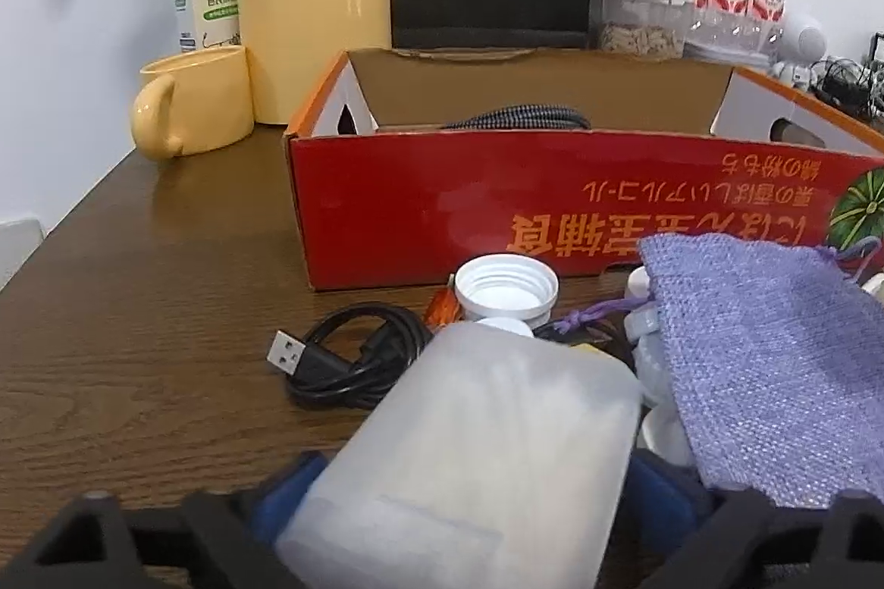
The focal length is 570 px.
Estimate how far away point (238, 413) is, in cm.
18.4
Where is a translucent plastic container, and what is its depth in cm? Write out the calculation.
Position in the image: (472, 496)
Edge pixels: (340, 452), (611, 524)
Size in the image = √((611 - 340)² + (524 - 452)²) = 280 px
Real size ≈ 5.9 cm
Depth = focal length · real size / size in the image = 570 · 5.9 / 280 = 12.0 cm
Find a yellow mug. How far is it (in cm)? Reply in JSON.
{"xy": [194, 98], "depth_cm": 38.5}
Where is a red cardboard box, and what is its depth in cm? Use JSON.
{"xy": [400, 198], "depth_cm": 21.9}
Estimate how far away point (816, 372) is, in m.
0.149
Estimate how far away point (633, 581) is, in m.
0.135
